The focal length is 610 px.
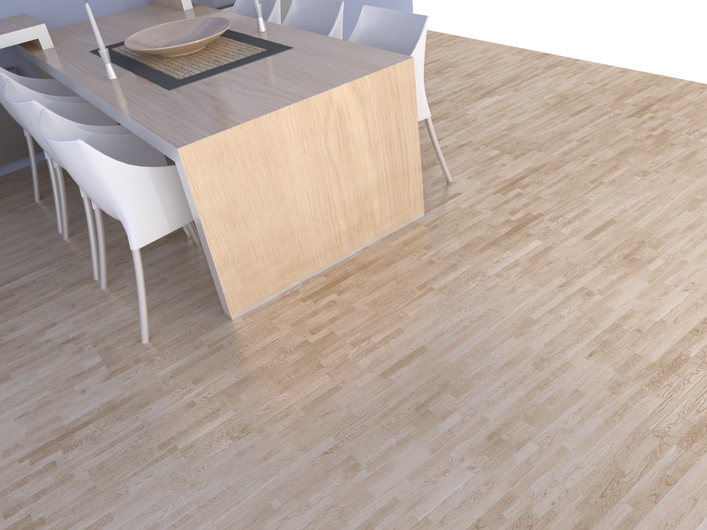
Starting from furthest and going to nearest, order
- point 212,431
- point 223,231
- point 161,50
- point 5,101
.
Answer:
point 5,101, point 161,50, point 223,231, point 212,431

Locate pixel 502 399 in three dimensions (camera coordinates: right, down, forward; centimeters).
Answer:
(45, 41, 187)

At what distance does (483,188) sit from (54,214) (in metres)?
2.24

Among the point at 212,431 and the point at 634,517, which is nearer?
the point at 634,517

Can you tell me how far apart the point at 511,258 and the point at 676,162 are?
1095 millimetres

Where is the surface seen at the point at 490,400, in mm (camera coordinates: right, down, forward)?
(418, 414, 1869)

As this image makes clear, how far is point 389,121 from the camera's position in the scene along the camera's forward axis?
2424 millimetres

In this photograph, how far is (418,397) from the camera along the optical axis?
6.29 feet

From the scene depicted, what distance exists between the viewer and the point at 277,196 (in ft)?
7.34

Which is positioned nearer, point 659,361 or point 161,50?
point 659,361

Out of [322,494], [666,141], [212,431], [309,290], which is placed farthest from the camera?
[666,141]

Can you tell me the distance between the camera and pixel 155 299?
8.25 ft

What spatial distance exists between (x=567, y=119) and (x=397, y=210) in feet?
4.51

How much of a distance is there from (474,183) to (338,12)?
3.58 ft

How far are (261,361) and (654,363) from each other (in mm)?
1281

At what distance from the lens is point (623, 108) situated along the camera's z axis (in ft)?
11.3

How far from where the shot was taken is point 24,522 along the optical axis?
1.73 metres

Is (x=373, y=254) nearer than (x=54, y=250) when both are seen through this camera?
Yes

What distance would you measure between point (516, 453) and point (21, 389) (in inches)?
67.2

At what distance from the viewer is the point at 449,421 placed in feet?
5.98

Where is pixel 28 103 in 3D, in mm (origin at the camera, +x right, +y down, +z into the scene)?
(-1224, -610, 2307)

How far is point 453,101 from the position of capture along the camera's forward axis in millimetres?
3836

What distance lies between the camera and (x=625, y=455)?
1658 millimetres
